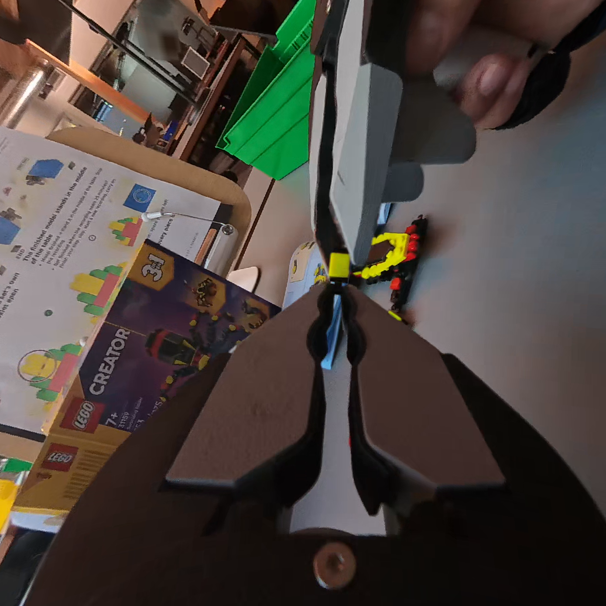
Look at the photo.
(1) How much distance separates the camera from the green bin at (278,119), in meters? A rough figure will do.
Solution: 0.45m
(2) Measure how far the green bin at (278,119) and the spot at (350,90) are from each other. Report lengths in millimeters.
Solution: 361mm
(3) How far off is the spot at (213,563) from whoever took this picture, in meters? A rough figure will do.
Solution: 0.05m
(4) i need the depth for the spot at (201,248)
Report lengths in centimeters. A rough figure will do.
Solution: 41cm
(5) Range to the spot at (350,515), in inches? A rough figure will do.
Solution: 8in
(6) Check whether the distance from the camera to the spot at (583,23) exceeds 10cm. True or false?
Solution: true
